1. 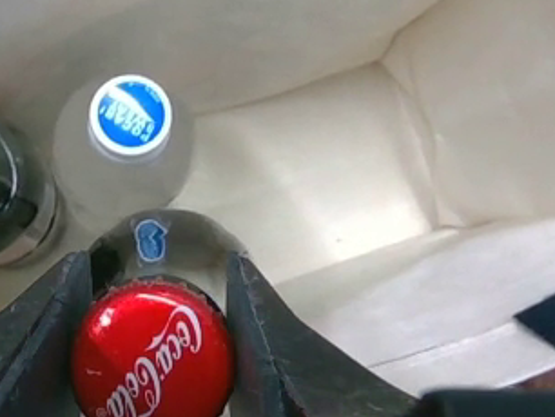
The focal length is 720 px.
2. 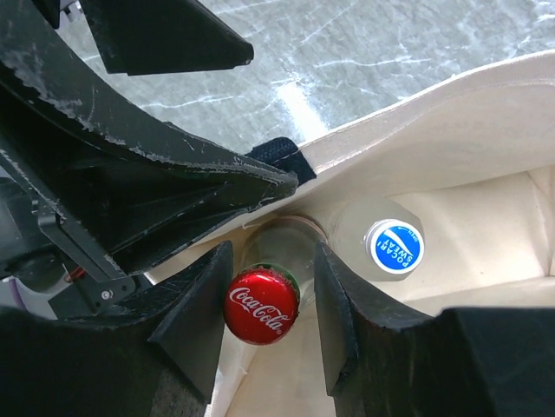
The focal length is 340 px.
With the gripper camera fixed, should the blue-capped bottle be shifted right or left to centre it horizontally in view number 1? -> right
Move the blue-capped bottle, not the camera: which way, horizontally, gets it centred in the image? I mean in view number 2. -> left
